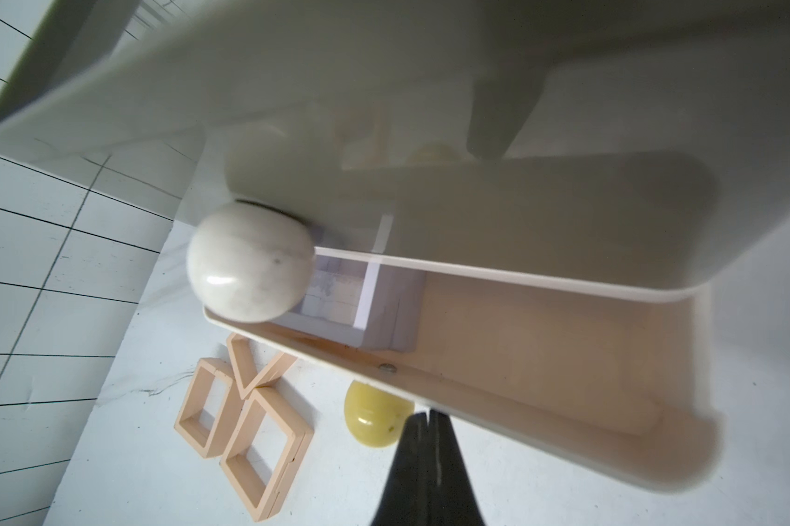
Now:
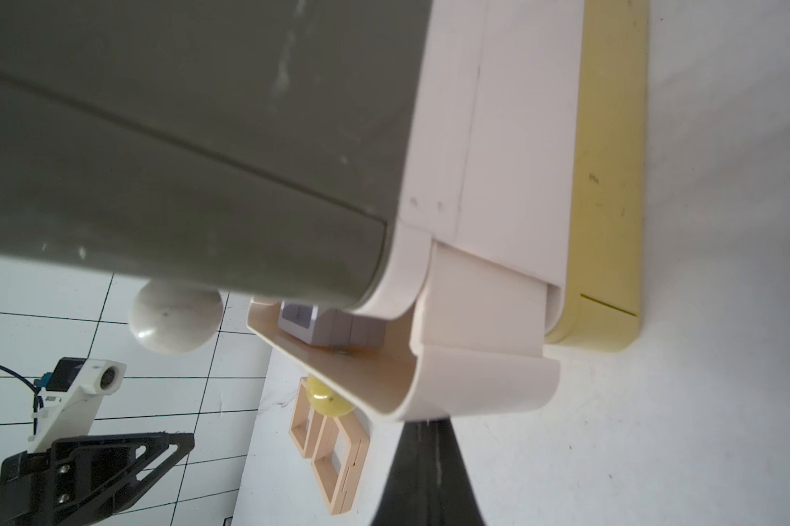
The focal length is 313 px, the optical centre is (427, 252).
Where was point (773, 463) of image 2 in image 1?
[738, 430]
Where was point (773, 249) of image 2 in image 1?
[745, 278]
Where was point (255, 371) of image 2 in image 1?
[98, 348]
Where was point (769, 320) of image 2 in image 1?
[741, 329]
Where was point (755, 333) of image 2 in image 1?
[731, 337]
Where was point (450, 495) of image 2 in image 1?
on the gripper
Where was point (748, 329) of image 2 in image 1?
[726, 334]
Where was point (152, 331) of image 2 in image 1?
[252, 284]
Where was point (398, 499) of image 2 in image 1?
on the gripper
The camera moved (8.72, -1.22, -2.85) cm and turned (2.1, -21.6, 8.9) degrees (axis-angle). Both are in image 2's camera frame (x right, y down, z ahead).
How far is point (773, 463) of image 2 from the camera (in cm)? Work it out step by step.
Same point in image 1: (738, 430)
Lens distortion: small, but non-square pixels can throw off triangulation
Depth by eye ~ 11.0 cm
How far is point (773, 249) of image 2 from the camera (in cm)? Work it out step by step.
Same point in image 1: (745, 278)
Lens distortion: small
Corrected for the turn = (745, 278) rotated by (-2.1, 21.6, -8.9) degrees = (1169, 212)
Parallax in x = 1169 - 773 = 396 px
Pixels from centre = 1169 - 427 = 742 px
Depth = (focal length * move right - pixels from centre * move ahead) / parallax = (313 * 8.72 - 742 * (-2.85)) / 396 = (2729.36 - (-2114.7)) / 396 = 4844.06 / 396 = 12.2 cm
